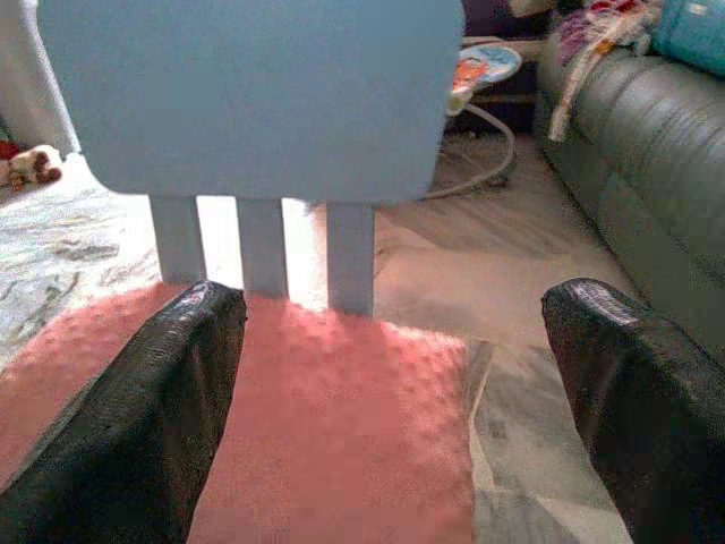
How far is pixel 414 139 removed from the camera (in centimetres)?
38.8

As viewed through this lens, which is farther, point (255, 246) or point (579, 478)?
point (579, 478)

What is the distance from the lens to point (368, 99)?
1.238 feet

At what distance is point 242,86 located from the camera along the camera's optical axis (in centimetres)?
38.6

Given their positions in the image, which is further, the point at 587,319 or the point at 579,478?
the point at 579,478

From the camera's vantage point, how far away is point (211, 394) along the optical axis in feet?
0.267

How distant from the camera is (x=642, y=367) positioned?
0.070m

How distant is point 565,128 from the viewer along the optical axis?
3.802ft

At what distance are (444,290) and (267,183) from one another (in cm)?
68.0

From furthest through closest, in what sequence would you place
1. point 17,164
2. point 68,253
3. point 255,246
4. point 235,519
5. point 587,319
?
1. point 17,164
2. point 68,253
3. point 255,246
4. point 235,519
5. point 587,319

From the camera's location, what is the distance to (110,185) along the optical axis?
1.478ft

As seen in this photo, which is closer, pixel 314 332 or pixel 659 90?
pixel 314 332

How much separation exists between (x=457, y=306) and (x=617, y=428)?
93.3 centimetres

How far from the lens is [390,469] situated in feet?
1.034

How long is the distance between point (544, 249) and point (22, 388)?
3.557 ft

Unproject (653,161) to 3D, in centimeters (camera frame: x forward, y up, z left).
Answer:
(81.9, 19.8, -51.8)

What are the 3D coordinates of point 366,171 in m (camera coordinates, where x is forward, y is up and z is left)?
(0.407, 0.088, -0.002)

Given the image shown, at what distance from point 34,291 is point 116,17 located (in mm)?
928

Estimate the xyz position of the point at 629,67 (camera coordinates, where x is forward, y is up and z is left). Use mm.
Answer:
(976, 437, -567)

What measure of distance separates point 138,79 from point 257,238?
174 millimetres

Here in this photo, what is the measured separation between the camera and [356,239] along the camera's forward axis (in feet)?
1.447

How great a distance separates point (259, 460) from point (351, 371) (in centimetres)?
9.8

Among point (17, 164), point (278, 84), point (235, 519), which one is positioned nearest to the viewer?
point (235, 519)
